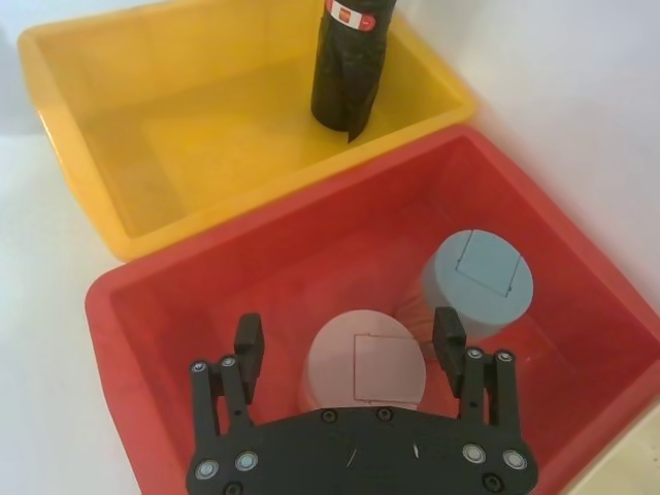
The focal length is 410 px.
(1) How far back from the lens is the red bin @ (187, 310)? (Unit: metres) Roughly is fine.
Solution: About 0.23 metres from the camera.
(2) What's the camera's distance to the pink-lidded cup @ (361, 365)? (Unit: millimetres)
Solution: Somewhere near 163 millimetres.
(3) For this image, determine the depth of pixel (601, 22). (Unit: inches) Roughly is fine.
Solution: Approximately 8 inches.
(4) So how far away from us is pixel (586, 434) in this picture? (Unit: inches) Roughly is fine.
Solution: Maybe 7 inches.
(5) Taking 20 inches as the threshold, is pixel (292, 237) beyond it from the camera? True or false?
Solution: false
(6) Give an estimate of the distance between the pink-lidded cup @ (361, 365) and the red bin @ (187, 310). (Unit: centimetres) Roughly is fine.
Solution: That's roughly 12 centimetres.
